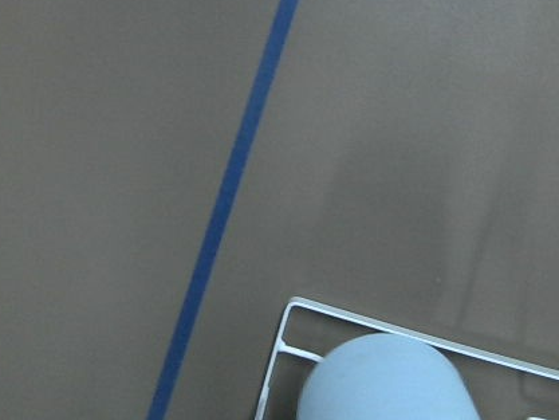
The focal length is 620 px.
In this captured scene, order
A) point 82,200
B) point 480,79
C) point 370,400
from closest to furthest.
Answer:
point 370,400
point 480,79
point 82,200

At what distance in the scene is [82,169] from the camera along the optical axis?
359 mm

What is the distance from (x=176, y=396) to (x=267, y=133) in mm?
160

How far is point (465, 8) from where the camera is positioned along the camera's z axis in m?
0.335

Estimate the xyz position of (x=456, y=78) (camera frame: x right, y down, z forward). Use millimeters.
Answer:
(98, -73, 339)

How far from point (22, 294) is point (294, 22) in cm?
22.1

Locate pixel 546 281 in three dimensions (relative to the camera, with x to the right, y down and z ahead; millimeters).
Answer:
(150, 40, 344)

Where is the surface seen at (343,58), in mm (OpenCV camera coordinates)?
(36, -85, 342)

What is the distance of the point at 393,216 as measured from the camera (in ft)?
1.141

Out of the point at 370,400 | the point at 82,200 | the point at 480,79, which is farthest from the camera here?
the point at 82,200

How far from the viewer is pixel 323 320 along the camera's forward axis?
354 millimetres

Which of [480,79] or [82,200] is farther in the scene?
[82,200]

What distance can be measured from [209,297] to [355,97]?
5.54 inches

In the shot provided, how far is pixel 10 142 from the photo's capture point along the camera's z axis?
0.361 metres

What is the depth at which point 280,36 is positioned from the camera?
0.344m

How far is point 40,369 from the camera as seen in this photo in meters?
0.370

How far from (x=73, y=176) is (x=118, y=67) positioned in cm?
6.7

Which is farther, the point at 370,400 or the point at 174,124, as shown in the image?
the point at 174,124

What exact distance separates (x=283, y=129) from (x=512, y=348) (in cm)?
17.9

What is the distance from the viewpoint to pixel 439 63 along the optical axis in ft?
1.111

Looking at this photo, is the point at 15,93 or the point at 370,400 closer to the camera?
the point at 370,400

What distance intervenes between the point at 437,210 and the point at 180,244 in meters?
0.147

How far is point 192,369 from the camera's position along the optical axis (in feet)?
1.192
